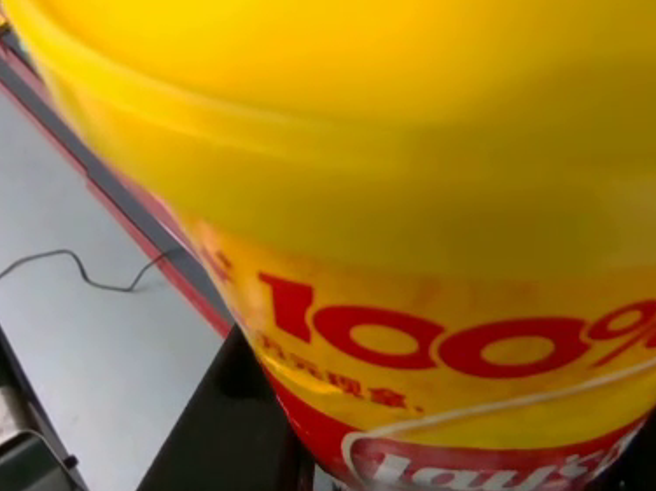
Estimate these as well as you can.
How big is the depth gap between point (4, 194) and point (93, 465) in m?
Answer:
Approximately 0.50 m
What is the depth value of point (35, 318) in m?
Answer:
Approximately 1.53 m
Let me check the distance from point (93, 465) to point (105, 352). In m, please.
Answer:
Approximately 0.26 m
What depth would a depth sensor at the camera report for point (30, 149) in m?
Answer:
Approximately 1.85 m
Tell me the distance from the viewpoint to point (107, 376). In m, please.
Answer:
Approximately 1.39 m
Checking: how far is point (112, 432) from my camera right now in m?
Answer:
Approximately 1.32 m
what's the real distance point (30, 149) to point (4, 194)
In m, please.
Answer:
Approximately 0.16 m
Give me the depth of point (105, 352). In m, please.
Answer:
Approximately 1.42 m
